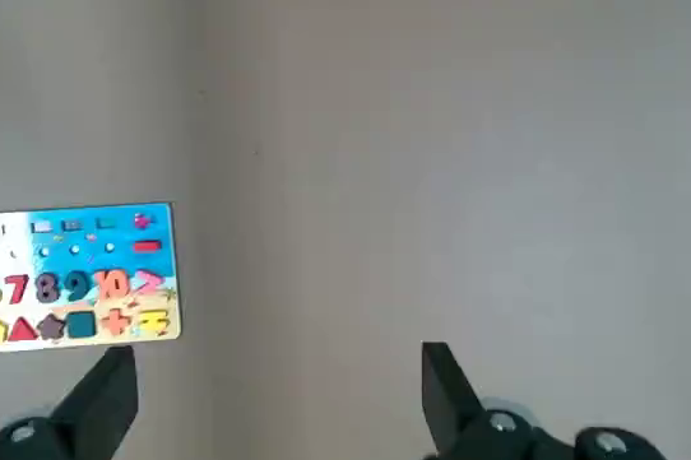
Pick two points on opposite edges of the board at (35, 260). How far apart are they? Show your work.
True size ≈ 17.9 cm
Edges: (32, 211), (41, 348)
Size in pixels = sqrt((41 - 32)^2 + (348 - 211)^2) = 137 px
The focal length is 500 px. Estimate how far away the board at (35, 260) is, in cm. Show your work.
Distance from the camera = focal length * true size / size in pixels = 500 * 17.9 / 137 = 65.3 cm
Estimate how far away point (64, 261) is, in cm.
62.6
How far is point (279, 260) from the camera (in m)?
0.64
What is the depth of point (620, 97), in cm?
63.1
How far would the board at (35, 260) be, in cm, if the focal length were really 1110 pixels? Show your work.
Distance from the camera = focal length * true size / size in pixels = 1110 * 17.9 / 137 = 145.0 cm
